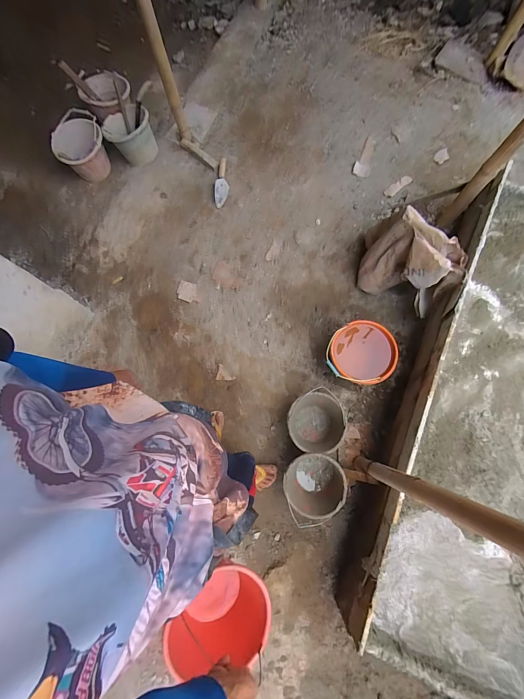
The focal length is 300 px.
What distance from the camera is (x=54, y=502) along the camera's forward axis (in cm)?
22.0

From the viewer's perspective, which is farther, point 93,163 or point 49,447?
point 93,163

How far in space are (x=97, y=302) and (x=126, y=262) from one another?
0.887 ft

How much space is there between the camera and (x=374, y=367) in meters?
1.229

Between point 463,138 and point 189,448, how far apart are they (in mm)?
2294

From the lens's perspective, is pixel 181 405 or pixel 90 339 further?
pixel 90 339

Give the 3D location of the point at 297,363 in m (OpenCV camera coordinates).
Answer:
(0.172, 0.067, 1.425)

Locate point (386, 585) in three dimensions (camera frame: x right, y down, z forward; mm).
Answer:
(452, 855, 1083)

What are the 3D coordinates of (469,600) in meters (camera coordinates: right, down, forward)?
(0.761, 0.920, 1.094)

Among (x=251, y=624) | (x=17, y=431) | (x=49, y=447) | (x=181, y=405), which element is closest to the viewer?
(x=17, y=431)

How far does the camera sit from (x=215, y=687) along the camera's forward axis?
1.448ft

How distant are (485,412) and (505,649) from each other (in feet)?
2.722

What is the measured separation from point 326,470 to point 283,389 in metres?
0.390

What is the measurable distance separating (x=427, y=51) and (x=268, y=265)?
1902 mm

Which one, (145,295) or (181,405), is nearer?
(181,405)

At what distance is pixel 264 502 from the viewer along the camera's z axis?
4.178ft

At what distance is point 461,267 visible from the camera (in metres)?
1.188

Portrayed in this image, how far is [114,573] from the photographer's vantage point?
0.215 metres

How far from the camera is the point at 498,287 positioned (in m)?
1.438

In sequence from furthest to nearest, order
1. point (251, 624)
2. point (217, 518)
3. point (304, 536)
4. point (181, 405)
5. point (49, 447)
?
point (304, 536), point (251, 624), point (181, 405), point (217, 518), point (49, 447)

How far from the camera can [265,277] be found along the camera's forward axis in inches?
61.18

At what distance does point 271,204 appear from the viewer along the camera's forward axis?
5.346ft

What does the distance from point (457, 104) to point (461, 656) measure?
2.688m
